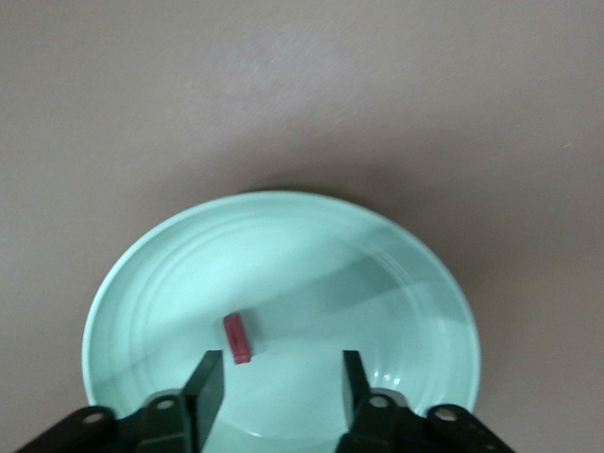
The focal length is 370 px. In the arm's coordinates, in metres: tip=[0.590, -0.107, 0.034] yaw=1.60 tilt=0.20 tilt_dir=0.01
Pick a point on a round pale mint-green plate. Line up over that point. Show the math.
Round pale mint-green plate: pixel (415, 283)
Going straight down, the gripper lands at: (285, 328)
Gap right in the picture ~ 0.065 m
Gap up in the picture ~ 0.030 m
Picture right, in the arm's axes = (cos(yaw), sin(yaw)) = (cos(1.60), sin(1.60)) = (-0.029, 1.000)
Picture up, in the arm's axes = (-sin(yaw), cos(yaw)) = (-1.000, -0.029)
Move = gap right * picture right + gap up * picture up = 0.065 * (-0.029, 1.000) + 0.030 * (-1.000, -0.029) = (-0.032, 0.064) m
Goal = tip + move = (0.590, -0.107) + (-0.032, 0.064) = (0.558, -0.043) m
Distance to move = sqrt((-0.032)**2 + 0.064**2) = 0.072 m
Lined up before the move (within 0.02 m)? 0.072 >= 0.02, so no
